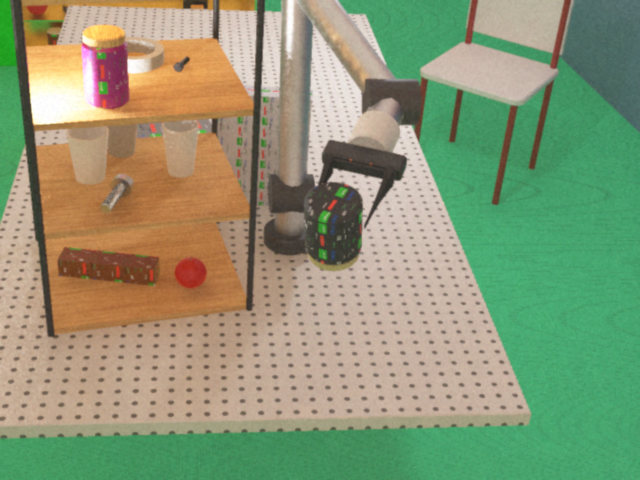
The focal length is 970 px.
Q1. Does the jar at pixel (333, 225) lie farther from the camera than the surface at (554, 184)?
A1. no

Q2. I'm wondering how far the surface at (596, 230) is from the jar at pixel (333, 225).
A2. 2.57 m

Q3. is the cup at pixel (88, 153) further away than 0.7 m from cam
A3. yes

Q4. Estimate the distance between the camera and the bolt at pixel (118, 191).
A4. 1.68 m

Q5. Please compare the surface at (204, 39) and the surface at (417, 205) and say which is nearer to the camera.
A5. the surface at (204, 39)

